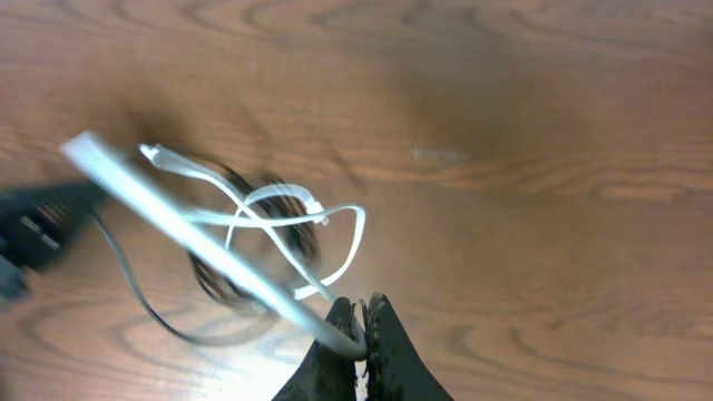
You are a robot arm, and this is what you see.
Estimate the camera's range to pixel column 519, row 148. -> Around 50.8 cm
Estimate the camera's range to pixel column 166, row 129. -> Around 50.5 cm
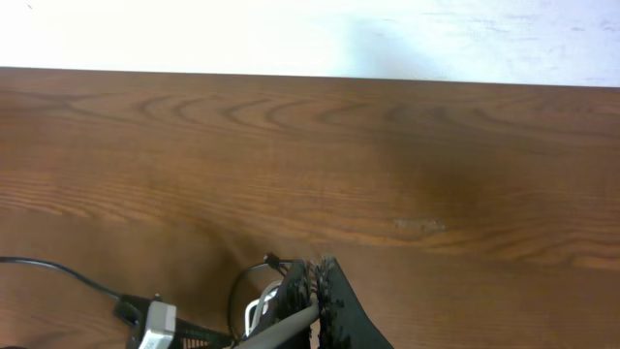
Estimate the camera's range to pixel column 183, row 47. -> Around 64.1 cm
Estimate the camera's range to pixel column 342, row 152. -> Around 59.2 cm
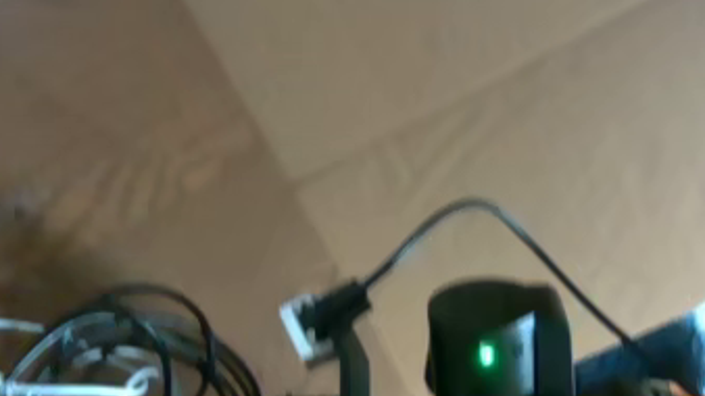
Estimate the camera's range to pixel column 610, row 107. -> Around 84.5 cm
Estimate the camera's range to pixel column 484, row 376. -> Around 31.5 cm
